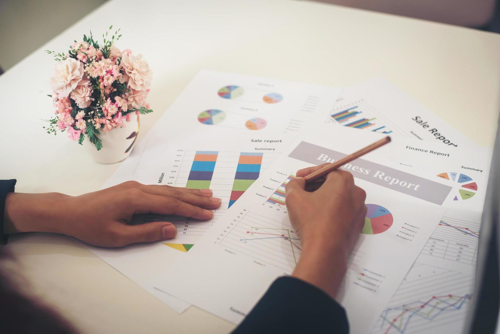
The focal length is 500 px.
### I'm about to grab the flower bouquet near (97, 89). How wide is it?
145 mm

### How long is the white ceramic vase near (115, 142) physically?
88 mm

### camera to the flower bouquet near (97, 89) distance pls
702 mm

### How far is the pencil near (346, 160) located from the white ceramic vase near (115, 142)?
344 mm

